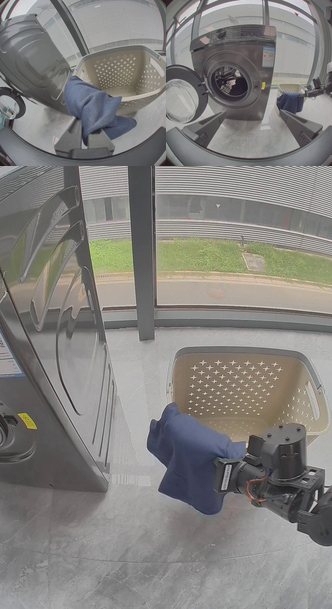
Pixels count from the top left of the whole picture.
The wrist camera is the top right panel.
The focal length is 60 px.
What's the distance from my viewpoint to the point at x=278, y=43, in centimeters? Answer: approx. 84.9 centimeters
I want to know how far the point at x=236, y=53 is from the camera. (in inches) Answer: approx. 11.0 inches
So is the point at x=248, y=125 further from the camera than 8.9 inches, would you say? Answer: yes
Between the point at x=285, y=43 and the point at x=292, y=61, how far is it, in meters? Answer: approx. 0.424 meters
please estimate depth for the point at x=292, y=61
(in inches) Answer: approx. 38.0 inches
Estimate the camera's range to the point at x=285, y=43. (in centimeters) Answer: approx. 83.2 centimeters
